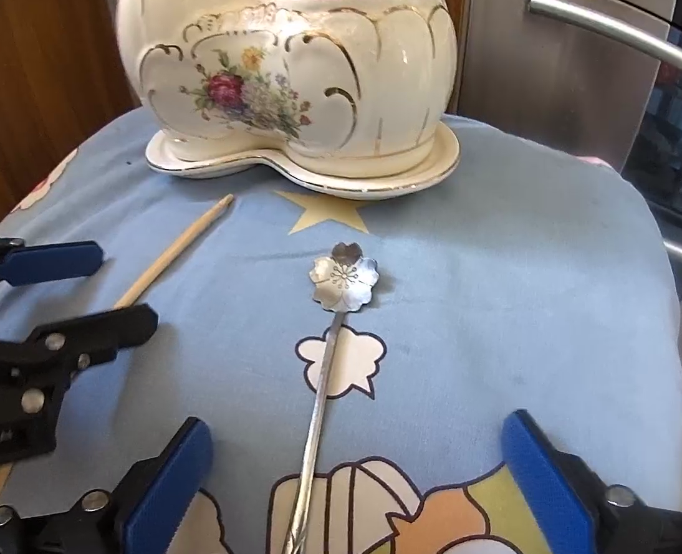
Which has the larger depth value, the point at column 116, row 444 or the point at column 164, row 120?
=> the point at column 164, row 120
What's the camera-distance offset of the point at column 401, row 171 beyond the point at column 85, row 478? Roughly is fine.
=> 7 centimeters
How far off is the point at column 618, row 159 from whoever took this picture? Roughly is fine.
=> 33 centimeters
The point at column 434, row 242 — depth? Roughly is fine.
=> 17 centimeters
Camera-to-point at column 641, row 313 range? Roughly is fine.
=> 14 centimeters
